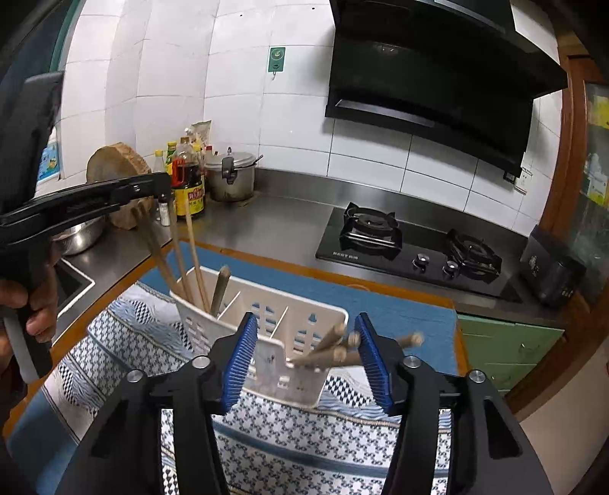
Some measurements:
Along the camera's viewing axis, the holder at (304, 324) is 26 centimeters out.
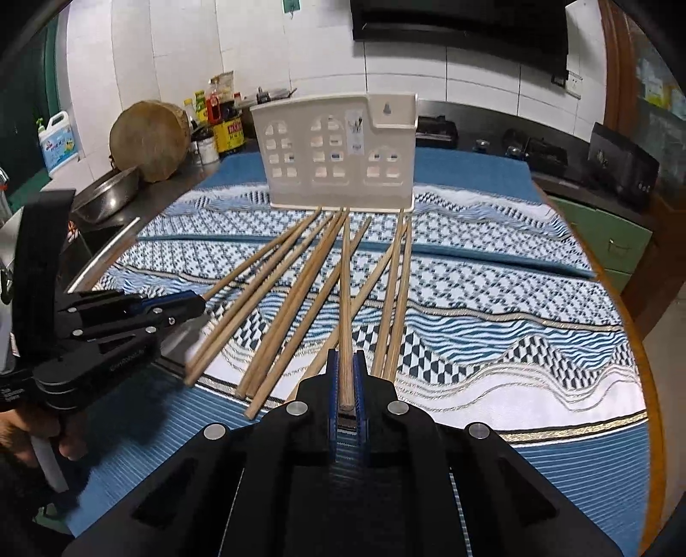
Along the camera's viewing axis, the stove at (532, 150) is 62 centimeters out.
